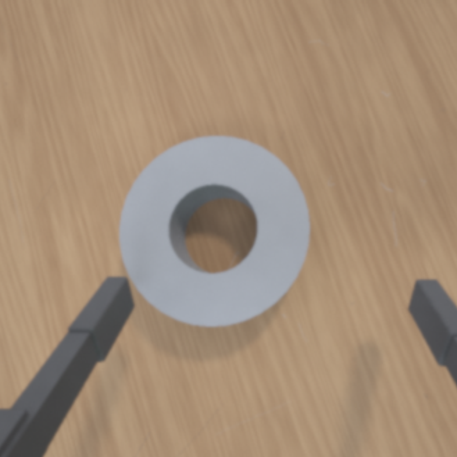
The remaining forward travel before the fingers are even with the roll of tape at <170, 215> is 0.024m.
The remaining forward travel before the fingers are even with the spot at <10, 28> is 0.098m.
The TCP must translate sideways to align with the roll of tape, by 0.036m left.
